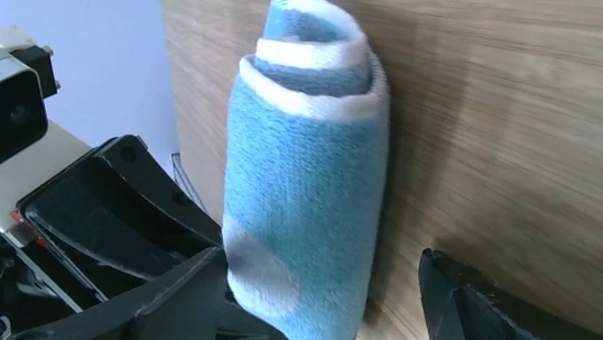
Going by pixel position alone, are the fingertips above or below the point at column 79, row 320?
Above.
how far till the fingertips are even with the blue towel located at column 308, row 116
0.019 meters.
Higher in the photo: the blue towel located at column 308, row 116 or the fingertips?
The blue towel located at column 308, row 116.
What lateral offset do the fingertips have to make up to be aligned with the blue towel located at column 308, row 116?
Left by 0.003 meters.
